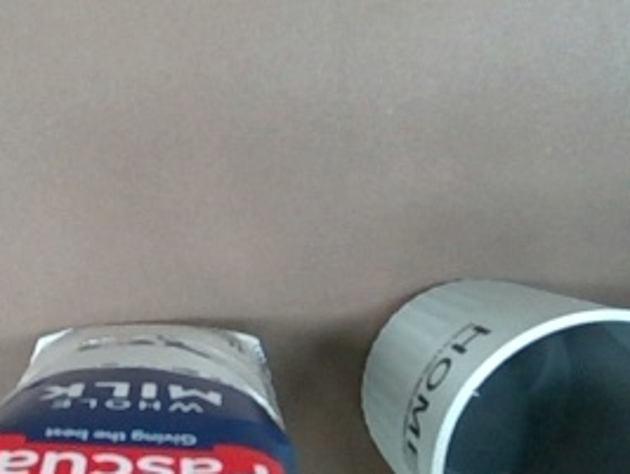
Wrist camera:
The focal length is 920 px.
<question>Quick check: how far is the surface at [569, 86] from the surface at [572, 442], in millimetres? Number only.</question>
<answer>120</answer>
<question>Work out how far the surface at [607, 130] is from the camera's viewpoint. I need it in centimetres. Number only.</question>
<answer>33.3</answer>
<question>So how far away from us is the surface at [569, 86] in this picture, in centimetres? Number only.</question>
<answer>33.0</answer>
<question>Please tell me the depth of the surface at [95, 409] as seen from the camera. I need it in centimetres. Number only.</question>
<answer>16.9</answer>
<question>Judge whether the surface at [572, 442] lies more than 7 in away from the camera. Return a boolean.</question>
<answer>true</answer>
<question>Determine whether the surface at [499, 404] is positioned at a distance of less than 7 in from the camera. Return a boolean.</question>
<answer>false</answer>
